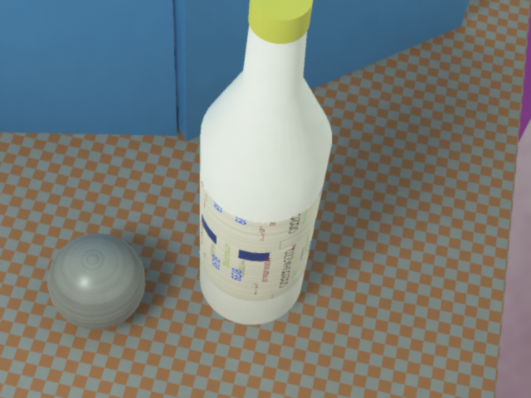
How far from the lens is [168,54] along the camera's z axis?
688 mm

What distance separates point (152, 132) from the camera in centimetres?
77.1

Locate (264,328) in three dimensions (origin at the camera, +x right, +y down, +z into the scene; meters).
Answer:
(-0.001, 0.094, 0.694)

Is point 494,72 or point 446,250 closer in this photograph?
point 446,250

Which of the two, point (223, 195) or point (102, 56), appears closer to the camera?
point (223, 195)

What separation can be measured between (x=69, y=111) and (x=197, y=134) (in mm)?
101

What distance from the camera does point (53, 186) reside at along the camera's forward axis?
2.442 feet

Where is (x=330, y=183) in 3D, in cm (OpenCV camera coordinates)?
(5.1, -1.2, 76.1)

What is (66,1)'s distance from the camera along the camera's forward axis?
0.639 meters

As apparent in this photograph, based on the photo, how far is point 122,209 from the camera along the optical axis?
2.420 ft

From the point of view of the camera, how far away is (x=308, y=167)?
53.7cm

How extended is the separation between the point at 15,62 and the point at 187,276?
199 mm

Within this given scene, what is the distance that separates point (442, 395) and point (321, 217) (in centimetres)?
16.3

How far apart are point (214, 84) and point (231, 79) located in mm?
15

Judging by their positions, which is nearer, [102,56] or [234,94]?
[234,94]

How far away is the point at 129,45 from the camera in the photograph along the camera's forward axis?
67.8 cm

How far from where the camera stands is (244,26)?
68.7 centimetres
